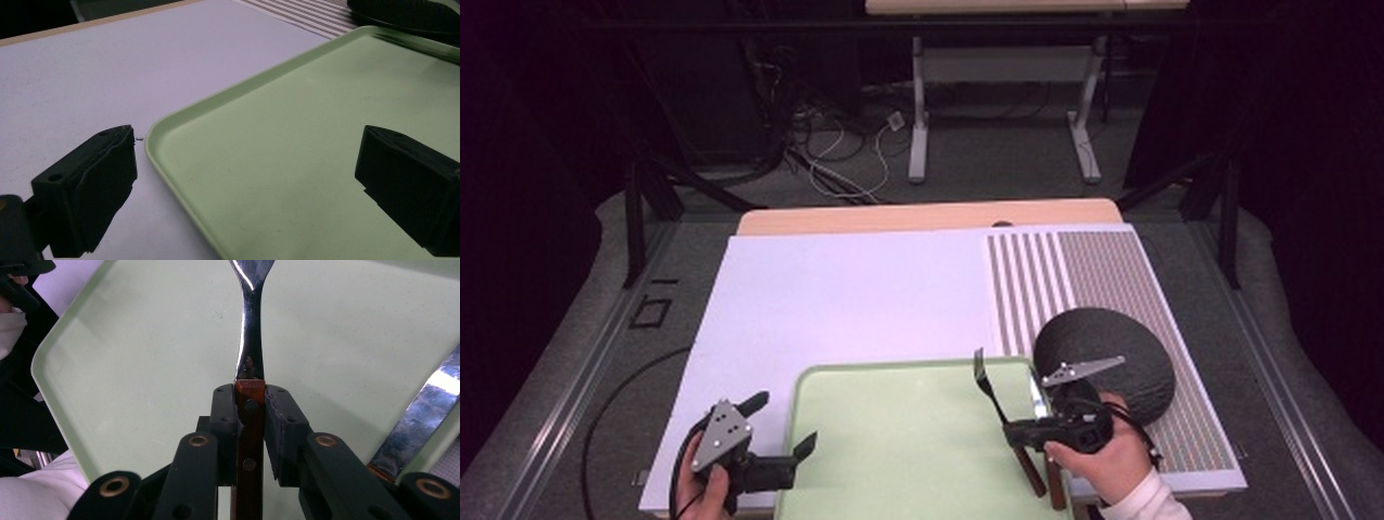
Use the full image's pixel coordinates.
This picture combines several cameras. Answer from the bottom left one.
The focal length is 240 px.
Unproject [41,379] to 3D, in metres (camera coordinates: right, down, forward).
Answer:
(-0.225, -0.012, 0.281)

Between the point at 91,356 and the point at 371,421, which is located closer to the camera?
the point at 371,421

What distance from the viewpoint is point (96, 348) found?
265 mm

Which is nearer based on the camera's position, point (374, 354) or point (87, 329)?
point (374, 354)

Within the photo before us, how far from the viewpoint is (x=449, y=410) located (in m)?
0.112

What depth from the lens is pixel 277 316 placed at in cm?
17.8

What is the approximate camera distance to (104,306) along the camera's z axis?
288 mm

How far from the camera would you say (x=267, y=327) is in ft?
0.588

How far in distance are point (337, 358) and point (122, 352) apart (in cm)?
20.4

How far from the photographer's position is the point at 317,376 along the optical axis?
0.496ft

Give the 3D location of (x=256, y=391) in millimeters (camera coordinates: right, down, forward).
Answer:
(10, 1, 90)

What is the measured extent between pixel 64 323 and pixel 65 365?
6.2 centimetres

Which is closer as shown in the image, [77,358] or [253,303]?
[253,303]

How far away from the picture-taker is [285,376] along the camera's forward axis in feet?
0.527

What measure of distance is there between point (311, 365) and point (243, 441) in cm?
8.9

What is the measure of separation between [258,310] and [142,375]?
0.514 feet

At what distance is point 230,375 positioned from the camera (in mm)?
181

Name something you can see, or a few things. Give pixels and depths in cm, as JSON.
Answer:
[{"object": "knife", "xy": [418, 417], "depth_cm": 11.8}]
